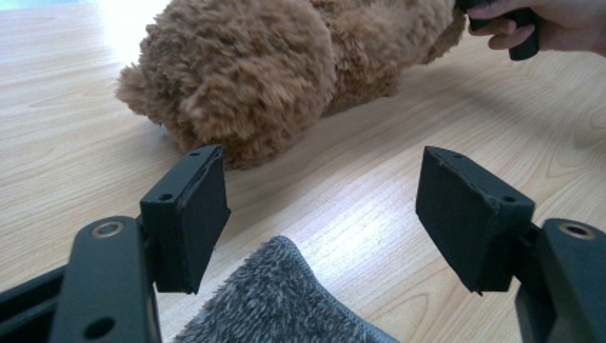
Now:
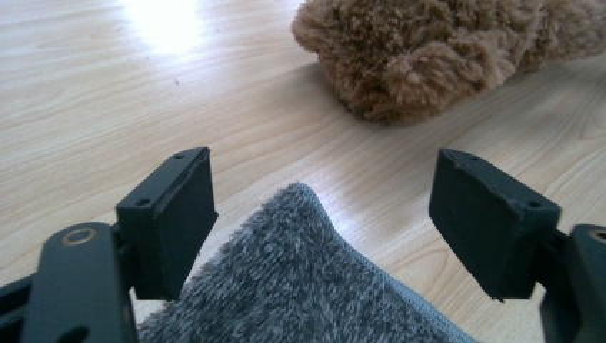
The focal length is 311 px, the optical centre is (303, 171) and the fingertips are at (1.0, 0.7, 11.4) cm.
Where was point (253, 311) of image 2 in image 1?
out of view
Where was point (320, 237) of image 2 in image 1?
[302, 289]
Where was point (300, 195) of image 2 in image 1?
[282, 248]
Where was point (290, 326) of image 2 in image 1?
out of view
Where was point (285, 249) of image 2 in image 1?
[267, 304]
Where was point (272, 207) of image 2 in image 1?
[254, 262]
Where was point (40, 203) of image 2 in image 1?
[25, 264]
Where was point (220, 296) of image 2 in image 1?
out of view
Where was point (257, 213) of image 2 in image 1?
[240, 269]
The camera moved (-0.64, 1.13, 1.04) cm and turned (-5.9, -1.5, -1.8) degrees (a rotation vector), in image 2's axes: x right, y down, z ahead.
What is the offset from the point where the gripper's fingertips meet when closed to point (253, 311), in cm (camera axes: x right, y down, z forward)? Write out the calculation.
Same point in image 1: out of view, so can't triangulate
Estimated depth ≈ 14.2 cm
Right of the camera = (x - centre x) * depth / focal length = (253 - 303) * 14.2 / 311 = -2.3 cm
Down from the camera = (y - centre y) * depth / focal length = (311 - 171) * 14.2 / 311 = 6.4 cm
From the fingertips = (right, down, depth) - fingertips = (-2.3, 6.4, 14.2) - (1.0, 0.7, 11.4) = (-3.3, 5.7, 2.8) cm
Is that point where the fingertips would close? no
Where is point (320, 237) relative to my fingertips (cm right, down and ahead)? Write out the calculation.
Same point in image 1: (302, 289)
Lens distortion: small
Corrected for the turn = (302, 289) rotated by (5.9, 1.5, 1.8) degrees = (307, 254)
Shift in y = 254 - 237 = 17 px
Pixels from centre = 254 - 171 = 83 px
Depth = (focal length * move down - pixels from centre * move ahead) / shift = (311 * 1.13 - 83 * 1.04) / 17 = (351.43 - 86.32) / 17 = 265.11 / 17 = 15.6 cm
Right of the camera = (x - centre x) * depth / focal length = (320 - 303) * 15.6 / 311 = 0.9 cm
Down from the camera = (y - centre y) * depth / focal length = (237 - 171) * 15.6 / 311 = 3.3 cm
From the fingertips = (right, down, depth) - fingertips = (0.9, 3.3, 15.6) - (1.0, 0.7, 11.4) = (-0.1, 2.6, 4.2) cm
Is that point where the fingertips would close? no
